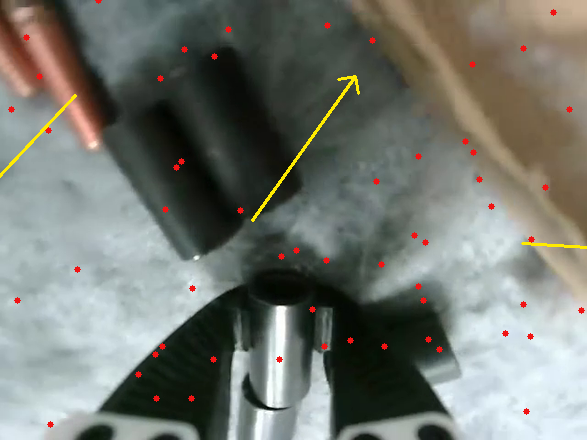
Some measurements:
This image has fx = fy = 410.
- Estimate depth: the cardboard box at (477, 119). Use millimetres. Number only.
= 77
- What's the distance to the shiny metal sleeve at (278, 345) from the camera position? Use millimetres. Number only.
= 94
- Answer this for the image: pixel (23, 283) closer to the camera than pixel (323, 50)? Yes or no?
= No.
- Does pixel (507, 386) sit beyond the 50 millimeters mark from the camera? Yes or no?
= Yes.
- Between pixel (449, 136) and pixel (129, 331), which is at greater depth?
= pixel (129, 331)
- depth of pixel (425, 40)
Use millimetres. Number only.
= 72
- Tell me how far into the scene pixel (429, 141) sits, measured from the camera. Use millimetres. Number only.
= 78
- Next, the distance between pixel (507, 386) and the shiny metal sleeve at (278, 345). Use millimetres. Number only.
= 57
